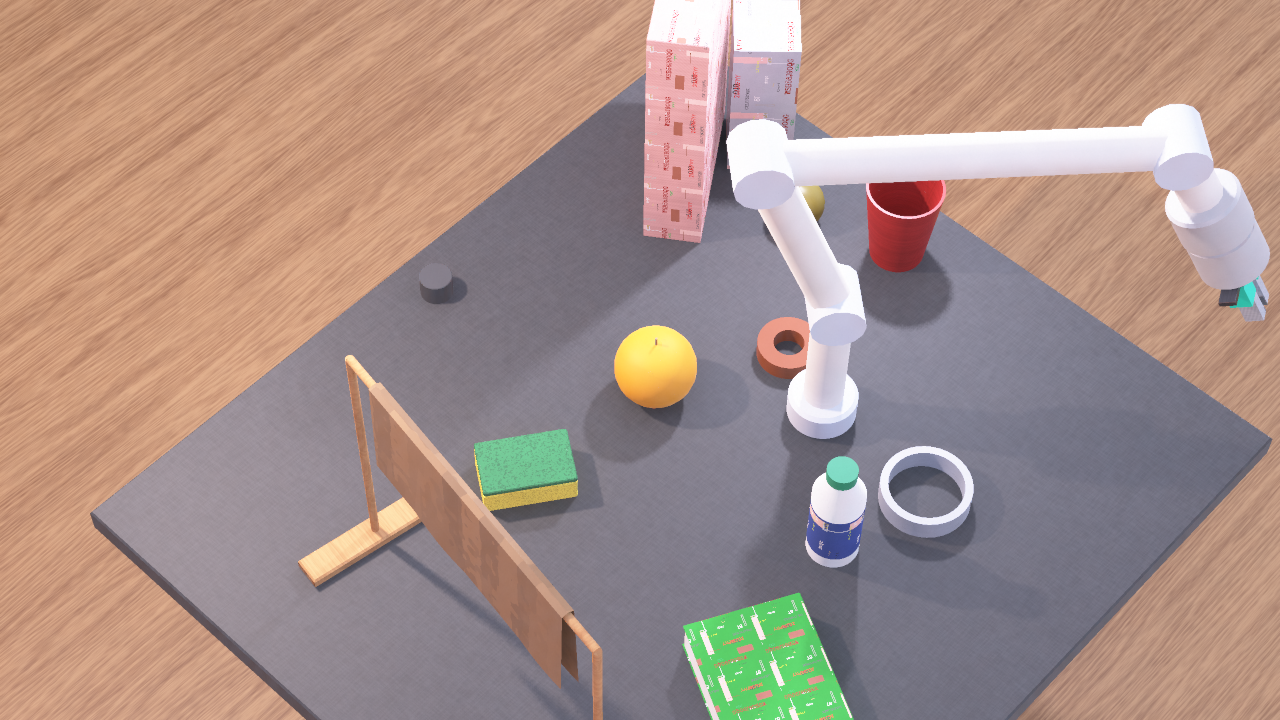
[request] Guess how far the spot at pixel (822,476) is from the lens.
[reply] 2.29 m.
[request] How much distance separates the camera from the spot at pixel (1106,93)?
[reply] 3.60 m.
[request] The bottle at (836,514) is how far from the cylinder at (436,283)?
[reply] 0.51 m.
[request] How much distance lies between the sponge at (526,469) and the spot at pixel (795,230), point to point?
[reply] 0.39 m.
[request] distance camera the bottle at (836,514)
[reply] 2.28 m.
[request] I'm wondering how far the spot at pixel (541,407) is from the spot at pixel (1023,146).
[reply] 0.58 m.
